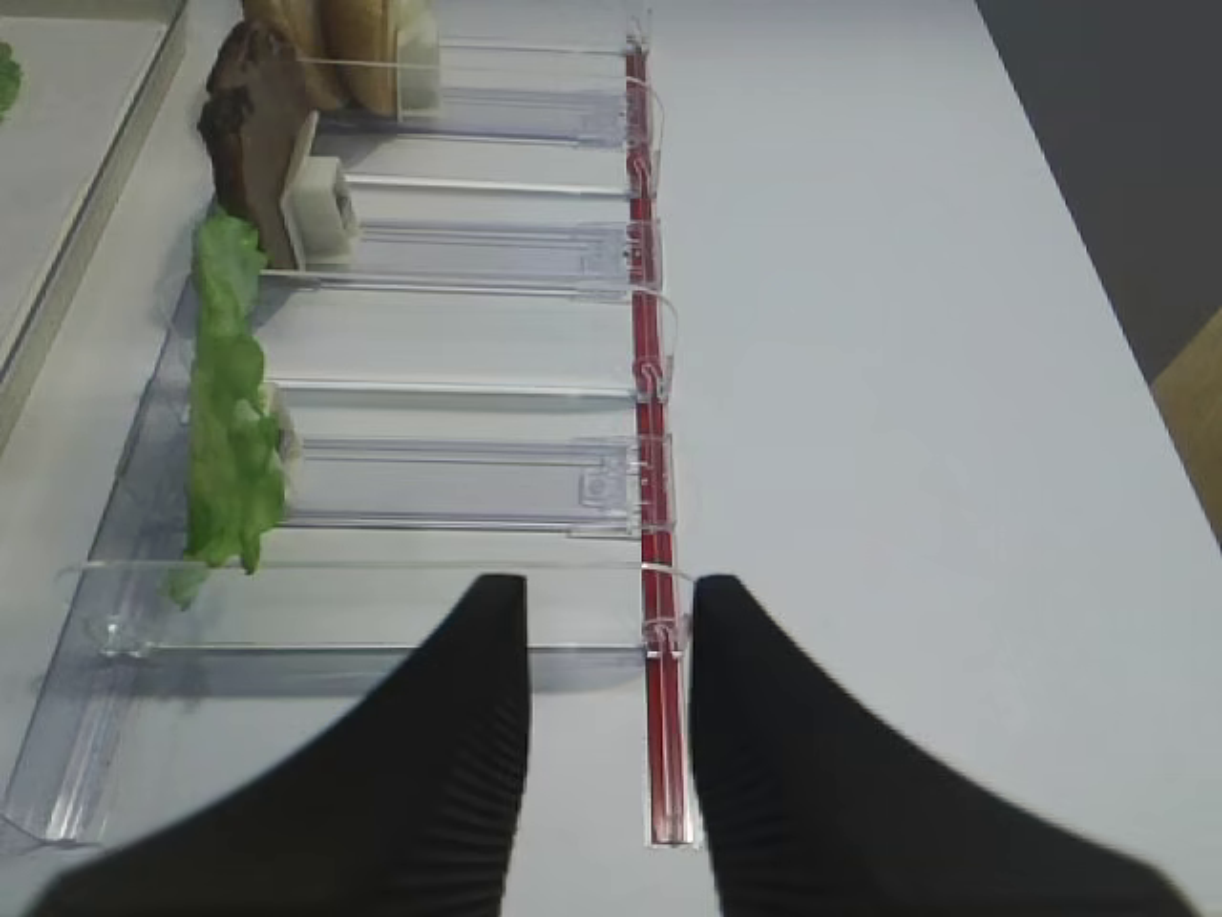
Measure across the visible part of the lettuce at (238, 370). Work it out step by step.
Actual size ≈ 9.9 cm
Edge pixels: (234, 562), (242, 220)
Size in the image = sqrt((242 - 234)^2 + (562 - 220)^2) = 342 px
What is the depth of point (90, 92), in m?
0.44
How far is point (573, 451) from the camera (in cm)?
34.1
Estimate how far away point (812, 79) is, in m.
0.49
